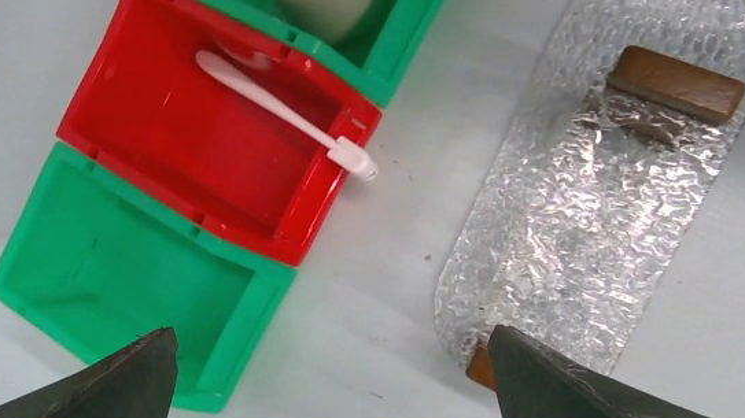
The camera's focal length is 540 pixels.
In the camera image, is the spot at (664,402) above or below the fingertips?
Below

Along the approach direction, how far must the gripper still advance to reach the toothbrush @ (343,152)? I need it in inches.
7.3 in

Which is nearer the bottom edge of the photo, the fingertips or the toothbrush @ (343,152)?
The fingertips

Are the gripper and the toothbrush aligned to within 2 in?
No

